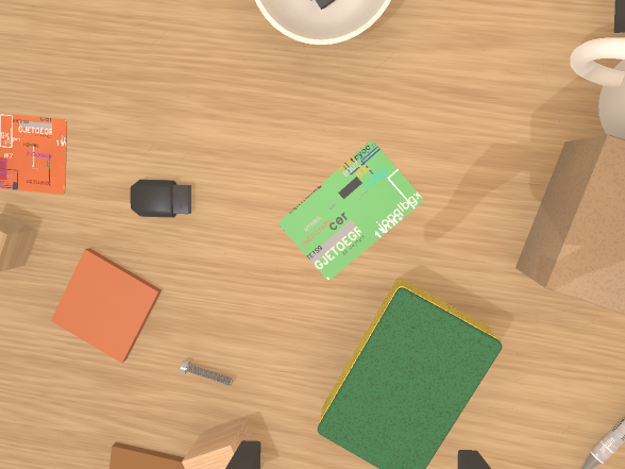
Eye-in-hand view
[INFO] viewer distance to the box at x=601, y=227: 256 millimetres.
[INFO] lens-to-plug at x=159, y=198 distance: 339 millimetres.
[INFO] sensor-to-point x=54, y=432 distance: 384 millimetres.
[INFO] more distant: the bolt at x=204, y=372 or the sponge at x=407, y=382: The bolt.
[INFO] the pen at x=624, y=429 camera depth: 318 millimetres.
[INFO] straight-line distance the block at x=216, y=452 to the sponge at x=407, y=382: 136 millimetres.
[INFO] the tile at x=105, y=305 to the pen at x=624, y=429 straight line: 366 millimetres.
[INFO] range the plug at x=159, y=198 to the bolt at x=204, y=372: 129 millimetres.
